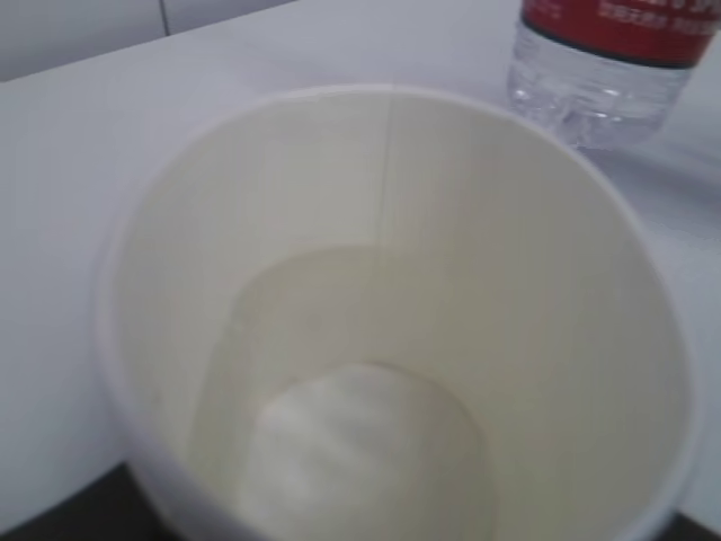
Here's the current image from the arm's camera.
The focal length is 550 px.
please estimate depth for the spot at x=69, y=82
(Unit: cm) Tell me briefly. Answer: Depth: 25.2 cm.
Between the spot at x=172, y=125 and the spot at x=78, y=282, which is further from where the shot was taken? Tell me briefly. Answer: The spot at x=172, y=125, it's more distant.
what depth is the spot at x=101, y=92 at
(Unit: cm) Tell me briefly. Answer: Close to 24.7 cm.
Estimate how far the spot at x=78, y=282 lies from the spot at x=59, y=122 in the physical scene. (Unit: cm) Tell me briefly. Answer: I'd say 9.3 cm.
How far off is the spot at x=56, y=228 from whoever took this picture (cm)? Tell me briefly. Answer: Around 18.6 cm.
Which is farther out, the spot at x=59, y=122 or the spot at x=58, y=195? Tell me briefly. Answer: Probably the spot at x=59, y=122.
